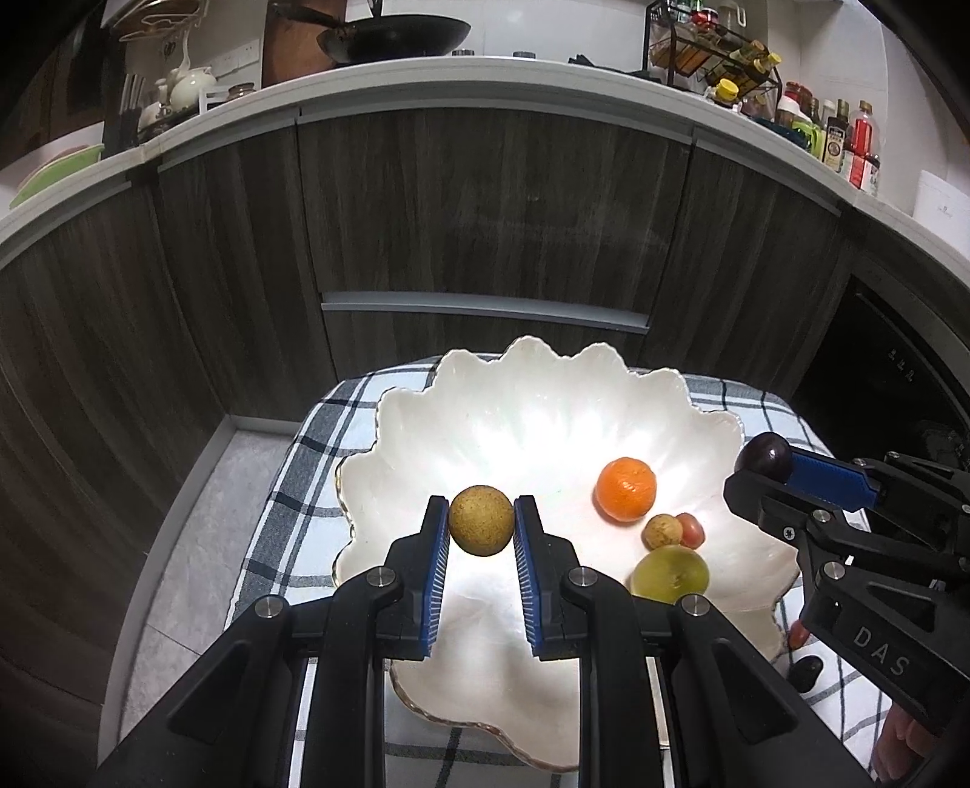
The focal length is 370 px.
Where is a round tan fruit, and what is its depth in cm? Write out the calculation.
Location: (481, 520)
Edge pixels: (481, 485), (481, 556)
Size in pixels = 556 - 485 = 71 px
True size ≈ 2.2 cm
Distance = focal length · true size / size in pixels = 370 · 2.2 / 71 = 11.5 cm
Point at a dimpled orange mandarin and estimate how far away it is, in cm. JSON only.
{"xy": [626, 490], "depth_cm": 22.6}
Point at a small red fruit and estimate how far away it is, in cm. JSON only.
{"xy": [692, 529], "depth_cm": 22.1}
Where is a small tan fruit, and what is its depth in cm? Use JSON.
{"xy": [662, 532], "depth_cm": 21.4}
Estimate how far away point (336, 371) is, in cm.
71.6
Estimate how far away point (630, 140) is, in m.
0.39
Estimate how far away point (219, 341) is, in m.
0.67
